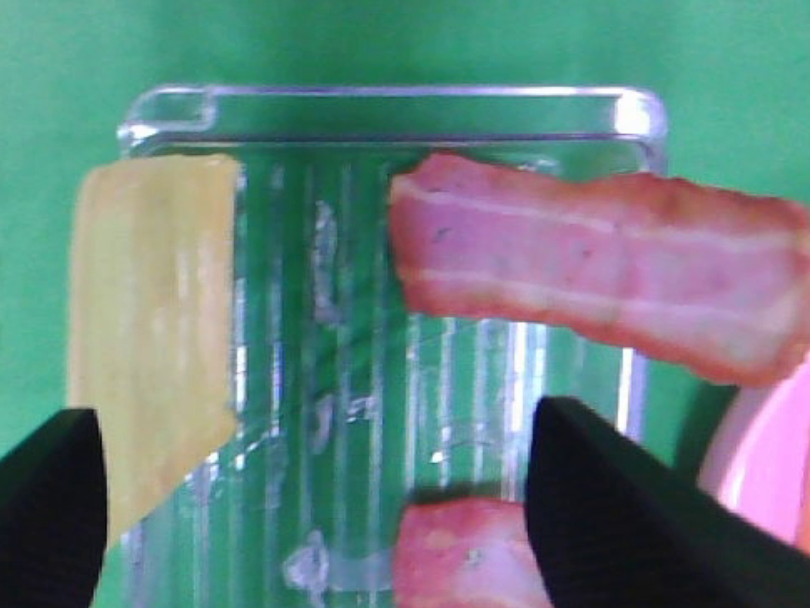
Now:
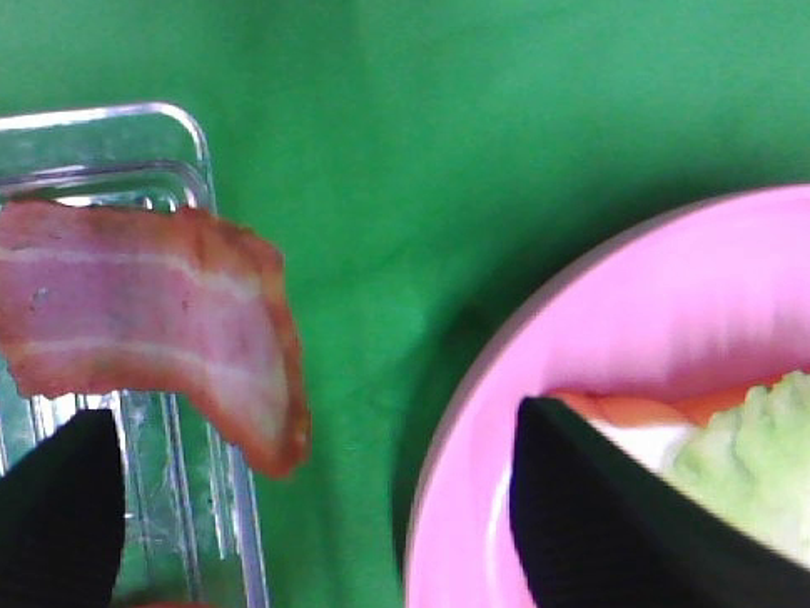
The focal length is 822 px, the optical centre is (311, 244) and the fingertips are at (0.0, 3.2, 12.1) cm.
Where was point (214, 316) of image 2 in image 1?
[666, 264]
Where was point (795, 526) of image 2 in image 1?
out of view
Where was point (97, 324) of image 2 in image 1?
[480, 262]
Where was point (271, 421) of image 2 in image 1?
[751, 345]
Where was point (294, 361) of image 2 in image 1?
out of view
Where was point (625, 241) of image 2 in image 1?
out of view
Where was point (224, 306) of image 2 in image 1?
[691, 256]
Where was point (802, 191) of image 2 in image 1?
out of view
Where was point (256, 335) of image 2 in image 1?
[748, 279]
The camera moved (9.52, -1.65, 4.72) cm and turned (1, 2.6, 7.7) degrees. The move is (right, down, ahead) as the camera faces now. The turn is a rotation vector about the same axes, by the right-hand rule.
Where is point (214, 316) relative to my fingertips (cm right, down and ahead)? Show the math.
Same point in image 1: (666, 264)
Lens distortion: small
With the camera's turn undone = (666, 264) rotated by (-1, -2.6, -7.7) degrees = (623, 233)
Shift in x = 623 - 214 = 409 px
Pixels from centre = 623 - 311 = 312 px
Depth = (focal length · move right - pixels from centre · move ahead) / shift = (822 · 9.52 - 312 · 4.72) / 409 = (7825.44 - 1472.64) / 409 = 6352.8 / 409 = 15.5 cm
Right of the camera = (x - centre x) · depth / focal length = (214 - 311) · 15.5 / 822 = -1.8 cm
Down from the camera = (y - centre y) · depth / focal length = (316 - 244) · 15.5 / 822 = 1.4 cm
From the fingertips = (right, down, depth) - fingertips = (-1.8, 1.4, 15.5) - (0.0, 3.2, 12.1) = (-1.8, -1.8, 3.4) cm
Between the fingers? no
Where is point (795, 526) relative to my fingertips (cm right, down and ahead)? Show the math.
Same point in image 1: out of view, so can't triangulate
Depth by eye ≈ 22.1 cm
Right of the camera = (x - centre x) · depth / focal length = (795 - 311) · 22.1 / 822 = 13.0 cm
Down from the camera = (y - centre y) · depth / focal length = (526 - 244) · 22.1 / 822 = 7.6 cm
From the fingertips = (right, down, depth) - fingertips = (13.0, 7.6, 22.1) - (0.0, 3.2, 12.1) = (13.0, 4.4, 10.0) cm
Between the fingers? no
